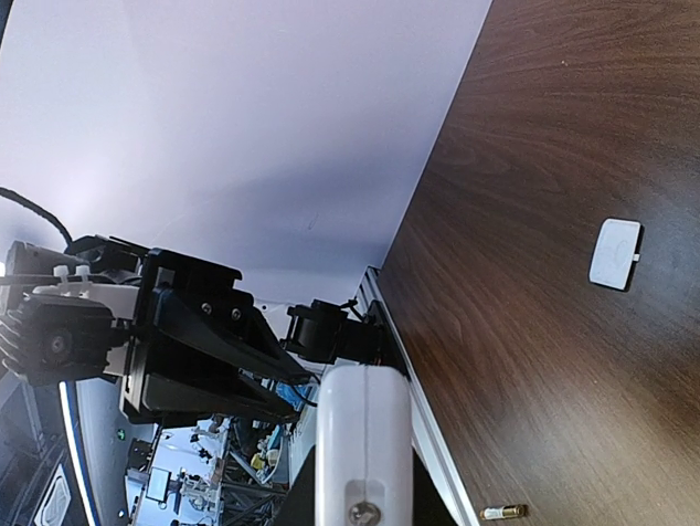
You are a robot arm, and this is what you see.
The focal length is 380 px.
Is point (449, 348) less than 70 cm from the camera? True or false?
true

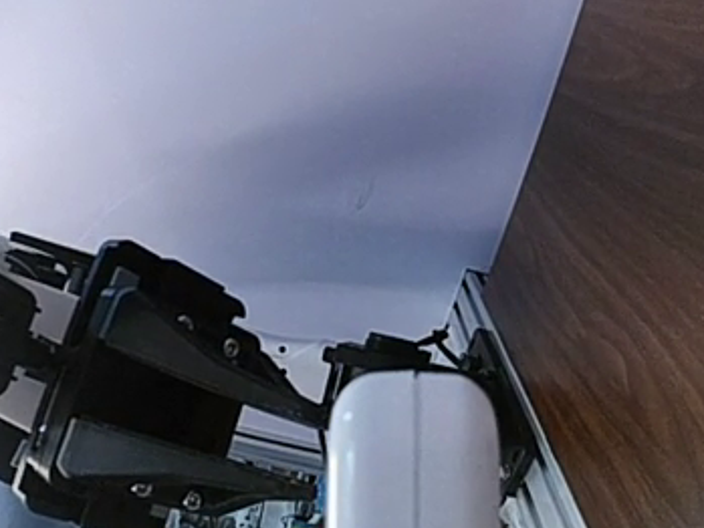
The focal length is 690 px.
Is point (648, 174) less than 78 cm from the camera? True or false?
true

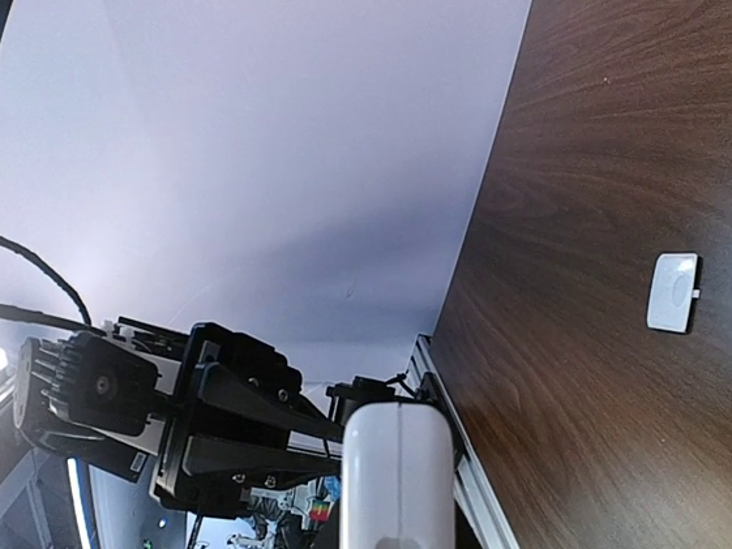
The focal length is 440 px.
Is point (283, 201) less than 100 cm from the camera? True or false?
true

